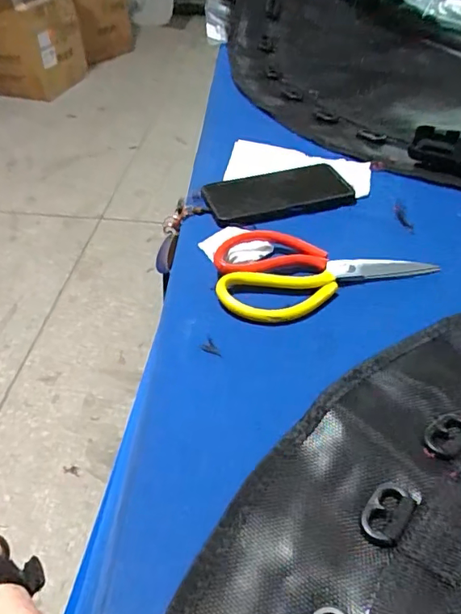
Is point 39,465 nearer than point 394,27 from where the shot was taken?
No

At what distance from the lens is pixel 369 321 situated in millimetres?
459

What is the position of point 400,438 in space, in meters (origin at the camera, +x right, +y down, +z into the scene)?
(0.118, 0.091, 0.347)

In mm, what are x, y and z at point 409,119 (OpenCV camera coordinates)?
(266, -278, 748)

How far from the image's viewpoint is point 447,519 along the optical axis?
307mm

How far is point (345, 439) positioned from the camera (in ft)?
1.138

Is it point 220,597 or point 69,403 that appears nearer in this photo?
point 220,597

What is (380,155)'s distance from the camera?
26.32 inches

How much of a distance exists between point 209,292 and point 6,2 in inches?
91.02

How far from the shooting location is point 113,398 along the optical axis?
4.079 feet

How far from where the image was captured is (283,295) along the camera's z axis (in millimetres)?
460

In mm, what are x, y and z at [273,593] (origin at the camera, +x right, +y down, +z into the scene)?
(24, 159, 278)

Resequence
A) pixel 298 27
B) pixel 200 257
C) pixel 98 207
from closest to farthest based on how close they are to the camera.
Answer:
pixel 200 257 < pixel 298 27 < pixel 98 207

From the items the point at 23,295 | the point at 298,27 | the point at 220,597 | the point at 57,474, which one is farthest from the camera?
the point at 23,295

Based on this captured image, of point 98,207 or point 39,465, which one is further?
point 98,207

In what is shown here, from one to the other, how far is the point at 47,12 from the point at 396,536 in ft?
8.724

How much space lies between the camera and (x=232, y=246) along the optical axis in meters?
0.487

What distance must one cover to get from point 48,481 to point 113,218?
1.018 meters

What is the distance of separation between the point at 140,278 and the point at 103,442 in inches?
23.39

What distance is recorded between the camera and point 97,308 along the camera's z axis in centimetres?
148.8

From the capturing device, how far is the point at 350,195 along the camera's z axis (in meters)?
0.575

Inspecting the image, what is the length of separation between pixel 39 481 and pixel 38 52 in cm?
208.9

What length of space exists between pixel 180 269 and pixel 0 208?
5.157ft
